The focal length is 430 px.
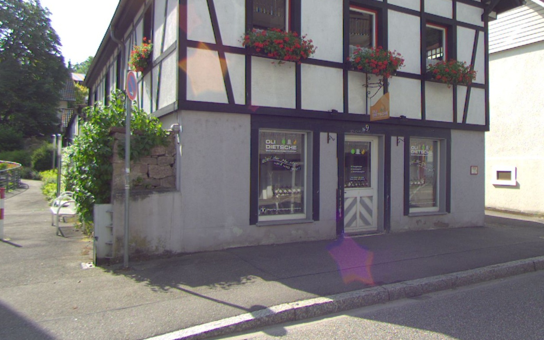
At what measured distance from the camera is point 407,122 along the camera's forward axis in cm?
941

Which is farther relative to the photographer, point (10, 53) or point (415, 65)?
point (10, 53)

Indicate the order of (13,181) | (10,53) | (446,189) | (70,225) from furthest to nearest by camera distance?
(10,53) > (13,181) > (70,225) > (446,189)

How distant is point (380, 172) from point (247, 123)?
3.19 metres

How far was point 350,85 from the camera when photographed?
28.3 feet

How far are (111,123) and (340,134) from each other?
170 inches

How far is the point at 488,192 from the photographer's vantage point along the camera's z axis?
47.5 feet

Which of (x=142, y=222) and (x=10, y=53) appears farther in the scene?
(x=10, y=53)

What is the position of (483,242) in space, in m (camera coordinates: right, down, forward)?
(4.10, 1.34, 8.19)

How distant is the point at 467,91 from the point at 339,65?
3.83 metres

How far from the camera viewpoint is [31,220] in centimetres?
1187

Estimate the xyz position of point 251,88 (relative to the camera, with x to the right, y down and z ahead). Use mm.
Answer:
(-356, -1406, 7708)

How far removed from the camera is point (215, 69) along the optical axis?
7.41m

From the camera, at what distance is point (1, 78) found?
36.6 meters

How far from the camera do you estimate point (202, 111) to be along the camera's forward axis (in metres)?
7.38

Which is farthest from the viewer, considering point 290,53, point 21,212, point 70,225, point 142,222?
point 21,212

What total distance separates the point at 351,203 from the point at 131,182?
441 centimetres

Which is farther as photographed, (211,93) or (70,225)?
(70,225)

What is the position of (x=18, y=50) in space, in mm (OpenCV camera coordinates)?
(-21881, -9953, 38358)

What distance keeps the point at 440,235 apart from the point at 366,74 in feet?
11.6

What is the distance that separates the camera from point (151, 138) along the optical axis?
7.31 m

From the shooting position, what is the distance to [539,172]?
12.9 m

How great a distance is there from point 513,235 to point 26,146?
31582 millimetres
